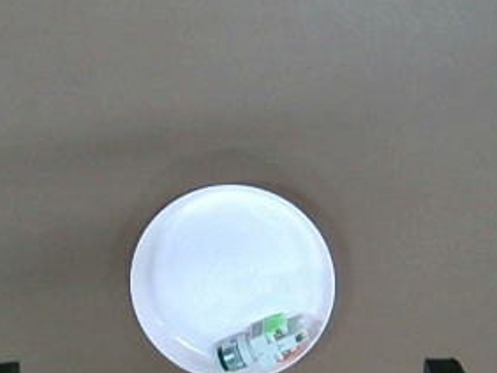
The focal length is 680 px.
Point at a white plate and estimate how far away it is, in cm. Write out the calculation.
Location: (231, 255)
Endpoints: (131, 283), (333, 283)
Size in pixels = 333 - 131 = 202 px
True size ≈ 18.2 cm
Distance from the camera = focal length * true size / size in pixels = 680 * 18.2 / 202 = 61.3 cm
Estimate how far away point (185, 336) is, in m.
0.625
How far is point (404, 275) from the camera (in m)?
0.621
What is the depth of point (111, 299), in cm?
63.3
